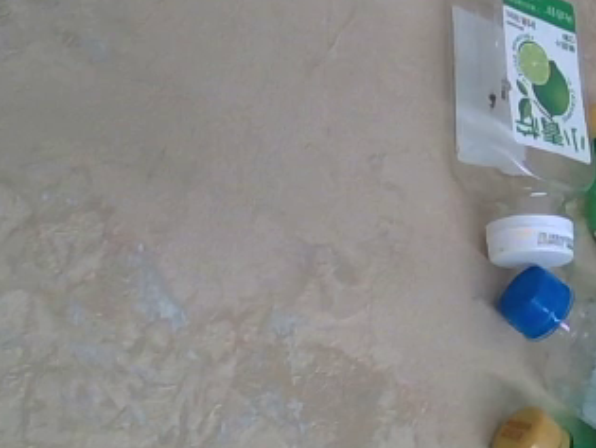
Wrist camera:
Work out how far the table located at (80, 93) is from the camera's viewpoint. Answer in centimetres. 28.1 centimetres
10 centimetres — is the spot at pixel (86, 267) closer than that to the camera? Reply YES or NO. NO
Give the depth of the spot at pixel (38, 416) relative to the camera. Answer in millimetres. 250 millimetres
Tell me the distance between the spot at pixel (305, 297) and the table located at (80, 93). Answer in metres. 0.120 metres
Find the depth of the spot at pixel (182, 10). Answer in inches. 12.2 inches
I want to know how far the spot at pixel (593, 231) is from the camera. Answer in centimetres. 40.0 centimetres
